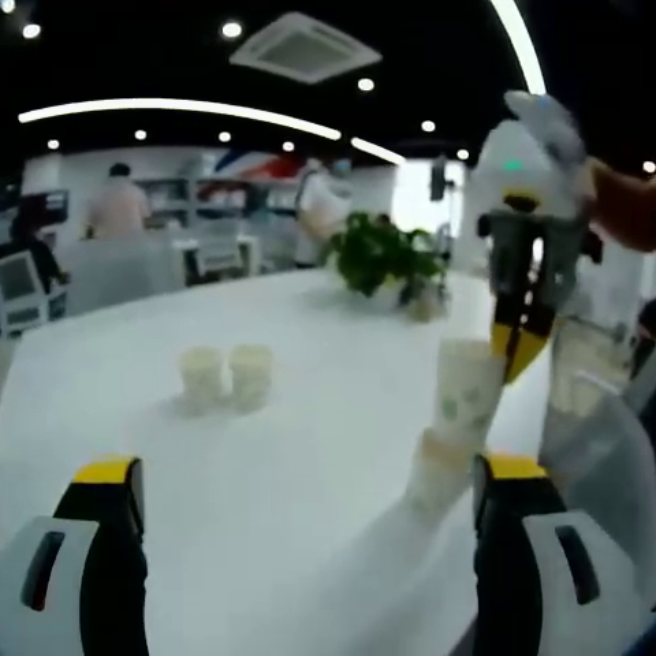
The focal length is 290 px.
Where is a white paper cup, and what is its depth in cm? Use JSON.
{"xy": [250, 361], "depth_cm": 41.8}
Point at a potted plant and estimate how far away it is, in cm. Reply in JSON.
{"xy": [381, 258], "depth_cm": 77.3}
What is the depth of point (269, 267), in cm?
212.9
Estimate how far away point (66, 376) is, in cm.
47.4
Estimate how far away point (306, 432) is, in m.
0.396
